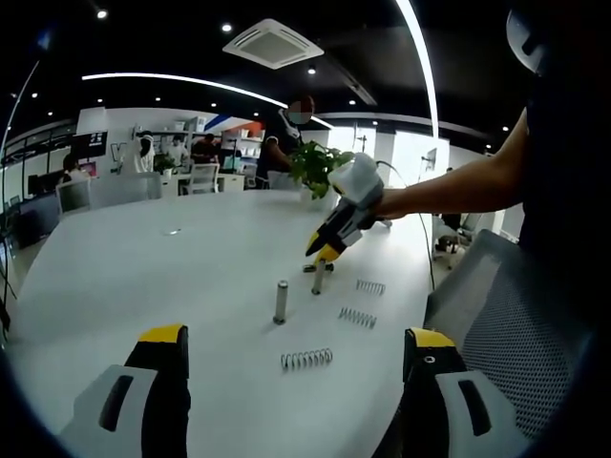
Roughly how far is pixel (158, 111) from pixel (235, 303) in the actual scene? Use centimeters. Round it. Spell it out.

five hundred twenty-nine centimetres

For this image, is pixel (220, 176) less than 500 centimetres away from the camera?

yes

Which is farther from the spot the photo was taken from, pixel (158, 111) or pixel (235, 303)?

pixel (158, 111)

Pixel (260, 229) to pixel (262, 274), how far? Use centimeters. Round it. Spell it out.

twenty-six centimetres

how much deeper in the frame is pixel (260, 309) than pixel (243, 377)
Use centimeters. Round it. Spell it out.

eleven centimetres

How far is pixel (260, 229) from where the picture was taken? Use centimeters. Round it. Spell it out.

sixty centimetres

Between pixel (220, 176) and pixel (260, 309), what's the distance? Use centimeters. Round it. Spell it out.

three hundred twenty-nine centimetres

